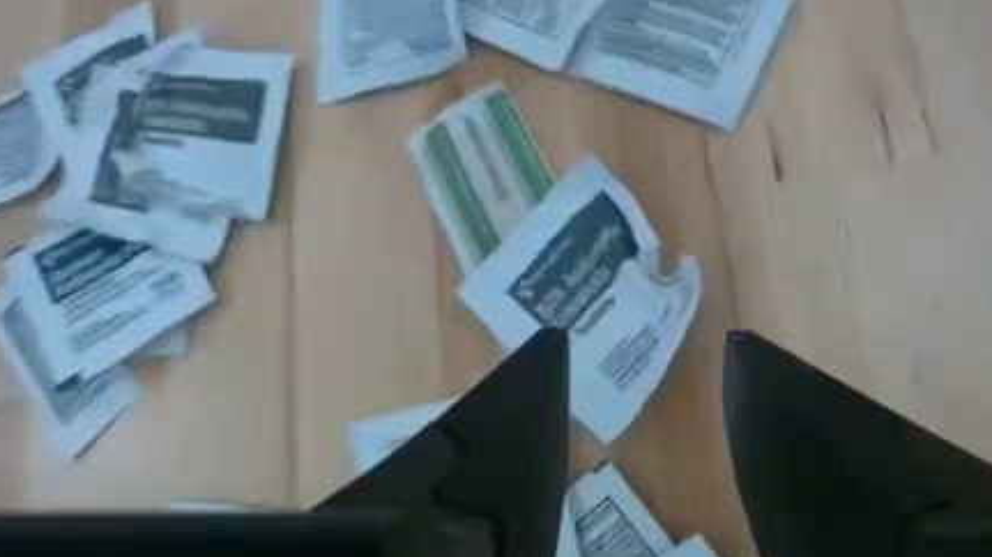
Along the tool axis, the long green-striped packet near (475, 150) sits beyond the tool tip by 10.7cm.
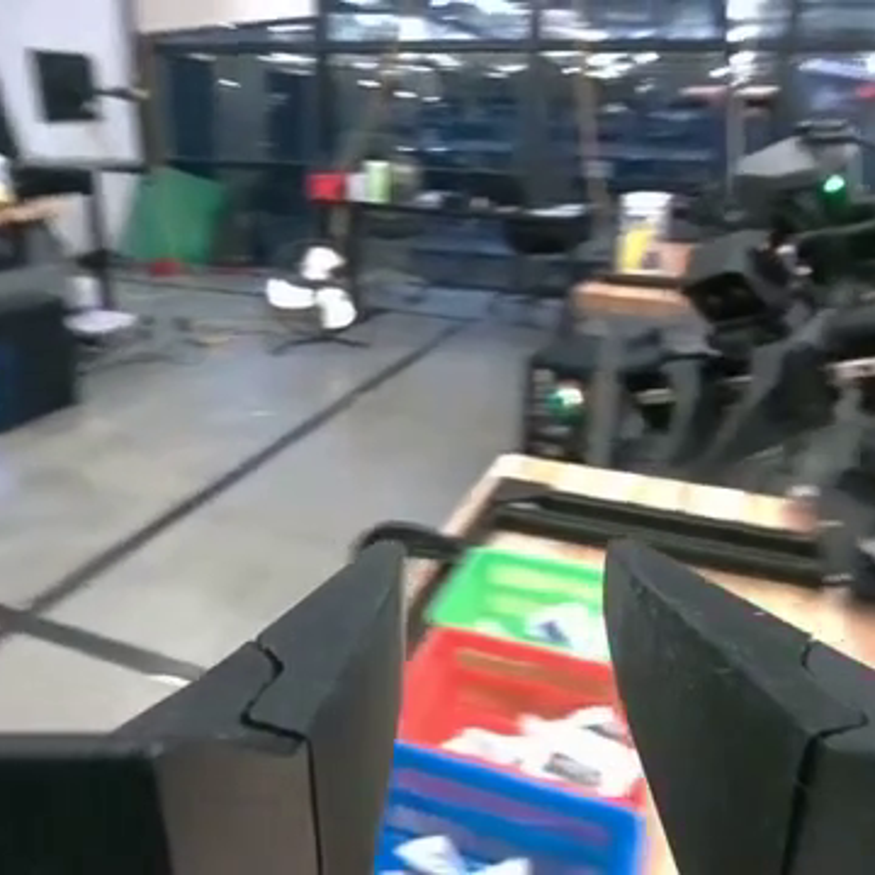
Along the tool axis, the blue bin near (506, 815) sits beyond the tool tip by 23.0cm.
